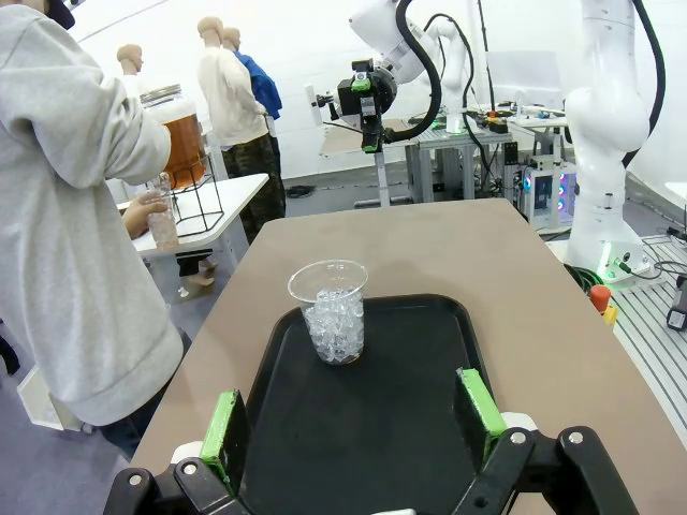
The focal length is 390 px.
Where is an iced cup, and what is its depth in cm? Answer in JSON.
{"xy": [331, 313], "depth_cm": 42.9}
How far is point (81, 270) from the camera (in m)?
0.437
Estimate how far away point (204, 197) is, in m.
1.202
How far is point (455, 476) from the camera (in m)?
0.307
